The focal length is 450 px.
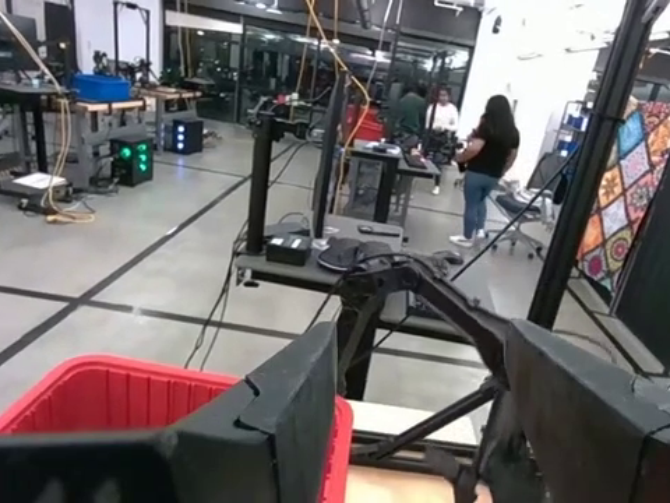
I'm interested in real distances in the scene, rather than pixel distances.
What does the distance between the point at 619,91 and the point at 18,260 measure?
11.651 ft

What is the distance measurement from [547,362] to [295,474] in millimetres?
49

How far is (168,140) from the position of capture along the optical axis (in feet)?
20.074

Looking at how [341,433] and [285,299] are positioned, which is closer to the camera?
[341,433]

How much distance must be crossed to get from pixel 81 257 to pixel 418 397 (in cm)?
248.0

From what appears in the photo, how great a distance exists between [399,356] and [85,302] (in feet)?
6.178

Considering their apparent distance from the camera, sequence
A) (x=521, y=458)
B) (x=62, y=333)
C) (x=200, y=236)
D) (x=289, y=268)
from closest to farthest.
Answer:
(x=521, y=458), (x=289, y=268), (x=62, y=333), (x=200, y=236)

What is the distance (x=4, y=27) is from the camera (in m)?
3.862

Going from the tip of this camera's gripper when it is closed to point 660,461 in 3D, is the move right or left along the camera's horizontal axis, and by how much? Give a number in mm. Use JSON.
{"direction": "right", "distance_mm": 20}

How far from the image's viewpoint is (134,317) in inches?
106.95

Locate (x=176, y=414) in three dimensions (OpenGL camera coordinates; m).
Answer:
(-0.255, -0.265, -0.759)

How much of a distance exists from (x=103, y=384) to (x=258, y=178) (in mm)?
692

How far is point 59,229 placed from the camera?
3.665 meters

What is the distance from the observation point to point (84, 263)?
10.601ft

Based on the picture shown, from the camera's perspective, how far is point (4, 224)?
359.8 cm

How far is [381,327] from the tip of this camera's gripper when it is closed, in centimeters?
117.1

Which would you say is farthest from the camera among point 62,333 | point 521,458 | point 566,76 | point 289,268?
point 566,76

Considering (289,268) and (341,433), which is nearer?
(341,433)

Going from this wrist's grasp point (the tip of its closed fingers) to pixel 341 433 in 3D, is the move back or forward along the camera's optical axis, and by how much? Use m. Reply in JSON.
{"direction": "forward", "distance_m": 0.548}

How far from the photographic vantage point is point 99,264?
10.633 feet

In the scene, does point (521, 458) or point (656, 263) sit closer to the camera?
point (521, 458)

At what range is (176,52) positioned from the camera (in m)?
5.678

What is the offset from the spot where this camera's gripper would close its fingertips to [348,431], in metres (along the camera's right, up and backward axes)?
(0.000, -0.245, -0.557)

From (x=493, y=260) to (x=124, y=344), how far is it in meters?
3.184

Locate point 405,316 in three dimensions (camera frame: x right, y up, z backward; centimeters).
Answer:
(20.1, -18.3, -125.8)

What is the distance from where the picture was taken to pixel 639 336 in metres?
3.117

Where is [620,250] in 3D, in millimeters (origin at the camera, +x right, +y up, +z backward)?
(2320, 6, -3443)
